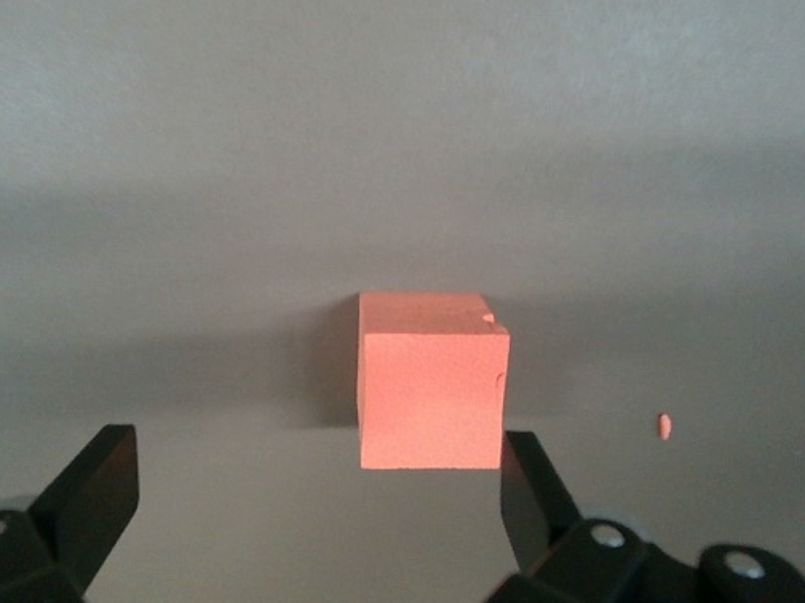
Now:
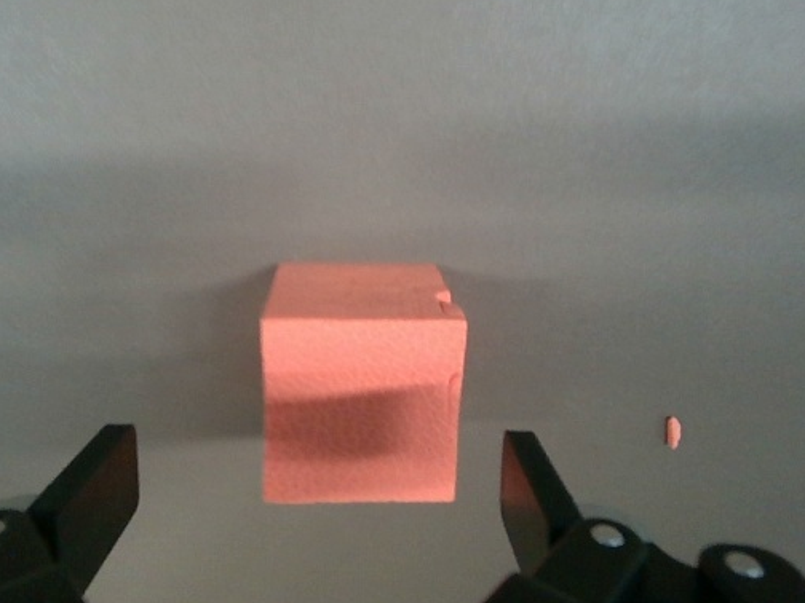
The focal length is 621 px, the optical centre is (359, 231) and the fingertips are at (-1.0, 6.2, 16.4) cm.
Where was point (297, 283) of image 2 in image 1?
[378, 307]
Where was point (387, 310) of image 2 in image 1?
[451, 327]
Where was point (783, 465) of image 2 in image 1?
[753, 455]
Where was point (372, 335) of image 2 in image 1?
[442, 346]
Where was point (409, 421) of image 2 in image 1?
[468, 411]
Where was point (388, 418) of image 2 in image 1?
[453, 409]
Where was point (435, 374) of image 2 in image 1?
[486, 376]
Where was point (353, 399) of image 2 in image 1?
[427, 395]
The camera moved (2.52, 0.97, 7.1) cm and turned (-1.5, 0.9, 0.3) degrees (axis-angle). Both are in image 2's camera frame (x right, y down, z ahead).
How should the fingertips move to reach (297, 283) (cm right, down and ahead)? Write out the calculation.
Same point in image 1: (378, 307)
Lens distortion: small
With the camera's turn undone = (378, 307) rotated by (1.5, -0.9, -0.3) degrees = (369, 290)
Parallax in x = 369 - 297 = 72 px
Pixels from centre = 369 - 359 = 10 px
Depth = (focal length · move right - pixels from centre · move ahead) / parallax = (621 · 2.52 - 10 · 7.1) / 72 = (1564.92 - 71) / 72 = 1493.92 / 72 = 20.7 cm
Right of the camera = (x - centre x) · depth / focal length = (297 - 359) · 20.7 / 621 = -2.1 cm
Down from the camera = (y - centre y) · depth / focal length = (283 - 231) · 20.7 / 621 = 1.7 cm
From the fingertips = (right, down, depth) - fingertips = (-2.1, 1.7, 20.7) - (-1.0, 6.2, 16.4) = (-1.1, -4.5, 4.3) cm
If I closed now, would that point be between the fingertips? no
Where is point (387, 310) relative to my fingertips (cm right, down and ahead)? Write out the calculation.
Same point in image 1: (451, 327)
Lens distortion: small
With the camera's turn undone = (451, 327) rotated by (1.5, -0.9, -0.3) degrees = (441, 310)
Parallax in x = 441 - 387 = 54 px
Pixels from centre = 441 - 359 = 82 px
Depth = (focal length · move right - pixels from centre · move ahead) / parallax = (621 · 2.52 - 82 · 7.1) / 54 = (1564.92 - 582.2) / 54 = 982.72 / 54 = 18.2 cm
Right of the camera = (x - centre x) · depth / focal length = (387 - 359) · 18.2 / 621 = 0.8 cm
Down from the camera = (y - centre y) · depth / focal length = (310 - 231) · 18.2 / 621 = 2.3 cm
From the fingertips = (right, down, depth) - fingertips = (0.8, 2.3, 18.2) - (-1.0, 6.2, 16.4) = (1.8, -3.9, 1.8) cm
If I closed now, would that point be between the fingertips? no
